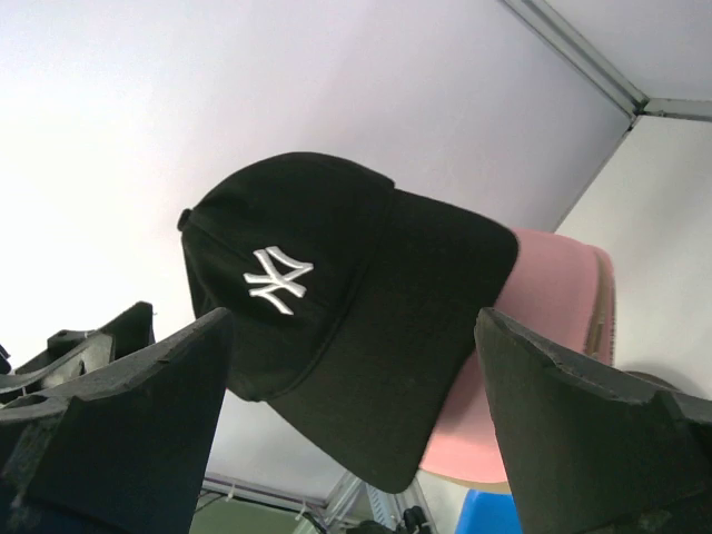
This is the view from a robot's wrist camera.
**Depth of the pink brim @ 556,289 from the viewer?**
Somewhere near 0.217 metres.

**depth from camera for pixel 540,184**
I'd estimate 0.777 metres.

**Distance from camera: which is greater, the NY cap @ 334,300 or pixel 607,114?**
Pixel 607,114 lies farther out.

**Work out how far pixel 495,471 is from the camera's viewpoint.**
It's about 0.221 metres away.

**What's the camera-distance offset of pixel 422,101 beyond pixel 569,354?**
About 0.575 metres further away.

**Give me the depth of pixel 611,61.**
That's 0.675 metres.

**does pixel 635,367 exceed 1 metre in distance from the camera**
No.

